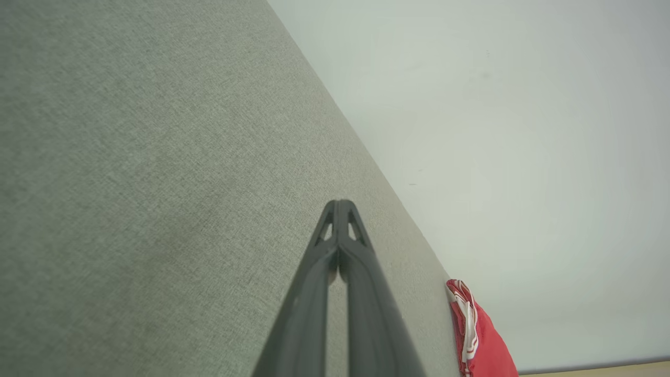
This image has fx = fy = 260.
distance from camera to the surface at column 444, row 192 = 0.662 m.
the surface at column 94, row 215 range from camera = 0.112 m.
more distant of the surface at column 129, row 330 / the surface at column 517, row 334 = The surface at column 517, row 334.
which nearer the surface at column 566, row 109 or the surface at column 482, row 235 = The surface at column 566, row 109.
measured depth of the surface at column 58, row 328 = 0.094 m.
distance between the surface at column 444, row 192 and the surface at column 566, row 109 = 0.305 m.
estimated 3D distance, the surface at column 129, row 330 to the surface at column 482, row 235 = 0.818 m.
